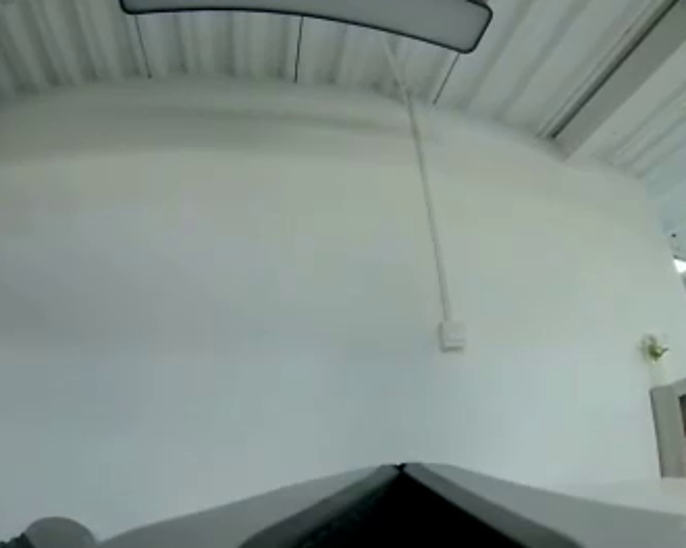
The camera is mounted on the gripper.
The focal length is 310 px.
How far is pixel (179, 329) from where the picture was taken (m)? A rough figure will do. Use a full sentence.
The depth of pixel (179, 329) is 0.88 m.
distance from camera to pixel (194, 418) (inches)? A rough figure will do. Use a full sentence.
From the lens, pixel (194, 418) is about 31 in away.
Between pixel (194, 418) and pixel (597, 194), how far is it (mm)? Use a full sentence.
A straight line from pixel (597, 194) to pixel (194, 418) would be 2313 mm long.
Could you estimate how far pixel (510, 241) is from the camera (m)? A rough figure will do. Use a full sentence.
In this image, the depth of pixel (510, 241) is roughly 1.23 m.
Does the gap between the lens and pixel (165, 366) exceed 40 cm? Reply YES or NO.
YES
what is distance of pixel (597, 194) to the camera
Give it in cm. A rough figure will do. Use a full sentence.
Pixel (597, 194) is at a depth of 156 cm.
